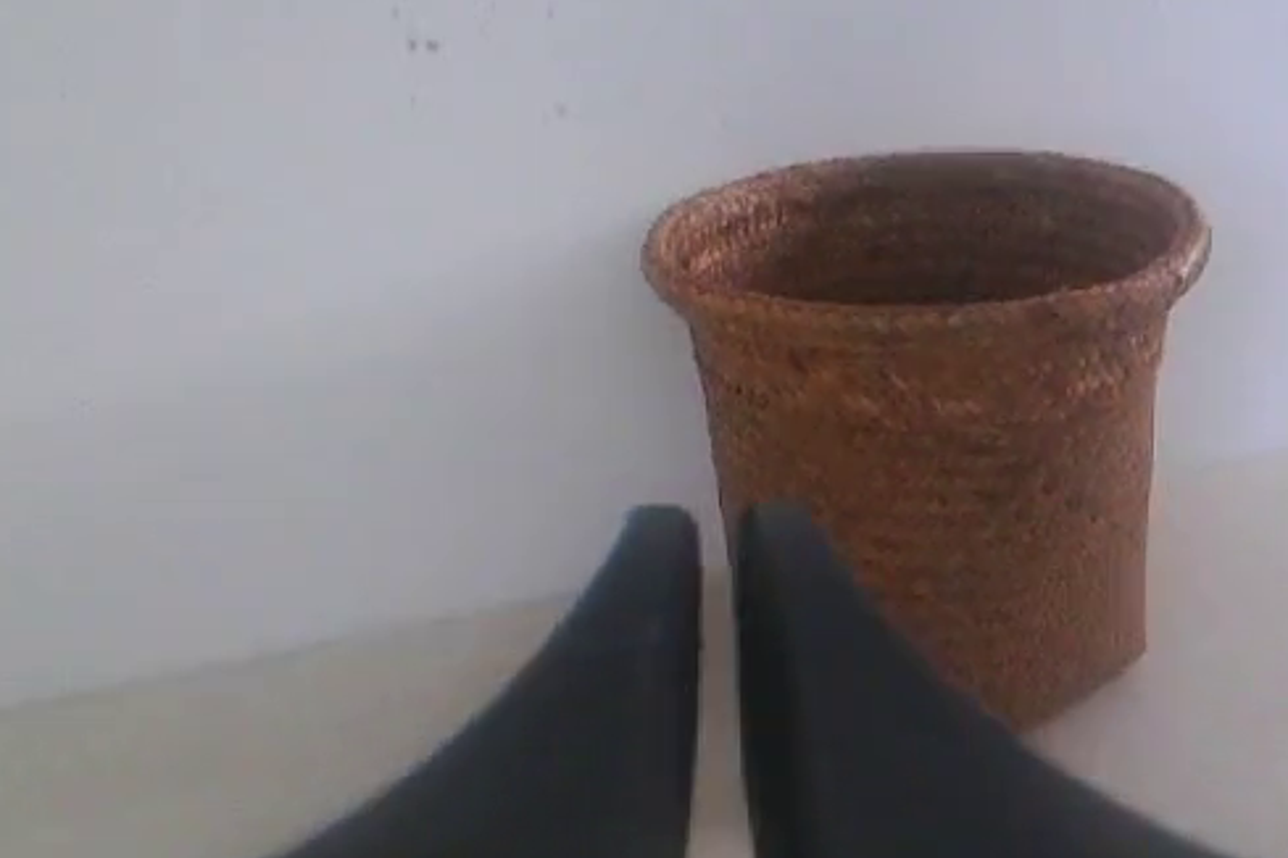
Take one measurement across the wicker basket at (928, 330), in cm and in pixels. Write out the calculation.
Real size ≈ 20.1 cm
Edges: (703, 386), (1148, 457)
Size in pixels = √((1148 - 703)² + (457 - 386)²) = 451 px
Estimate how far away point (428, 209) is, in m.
0.679
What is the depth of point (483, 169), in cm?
68.0
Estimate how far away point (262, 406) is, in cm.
68.8
